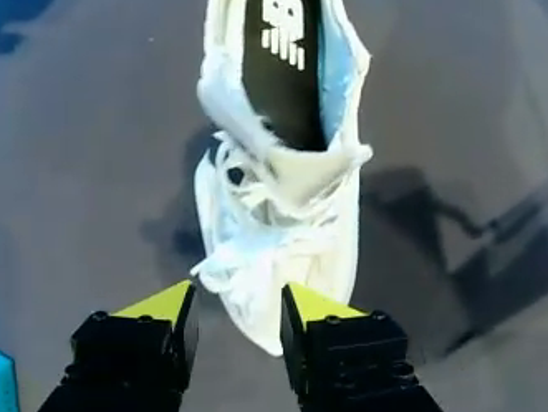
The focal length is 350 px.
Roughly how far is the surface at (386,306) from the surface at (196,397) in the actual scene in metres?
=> 0.179 metres
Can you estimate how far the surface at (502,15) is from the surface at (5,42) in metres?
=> 0.501 metres
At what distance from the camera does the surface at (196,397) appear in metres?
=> 0.273 metres
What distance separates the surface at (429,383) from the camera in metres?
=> 0.278 metres
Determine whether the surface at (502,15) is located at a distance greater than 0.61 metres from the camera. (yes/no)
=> no
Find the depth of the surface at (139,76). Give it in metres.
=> 0.252 metres
